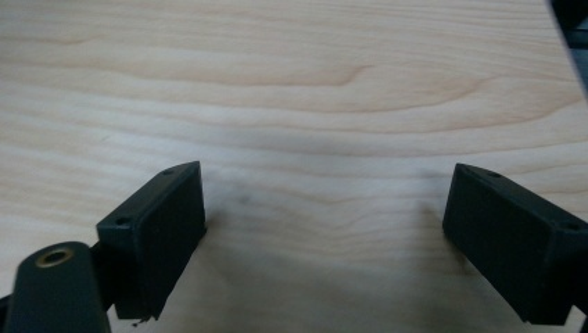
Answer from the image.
what depth is the spot at (499, 274) at
[meters] Answer: 0.072 meters.
What distance separates the spot at (275, 14) from the camera? [meters] Answer: 0.151 meters.
camera to the spot at (372, 160) distance pls
[meters] Answer: 0.113 meters.
What's the distance to the spot at (190, 178) from the camera position? [meters] Answer: 0.076 meters.
For this image, determine the depth of the spot at (380, 299). [meters] Answer: 0.091 meters.
Estimate the true distance between the spot at (563, 190) and the spot at (499, 274). [meters] Answer: 0.061 meters.
What's the z-distance of the spot at (269, 290) from the camera? [meters] Answer: 0.092 meters.
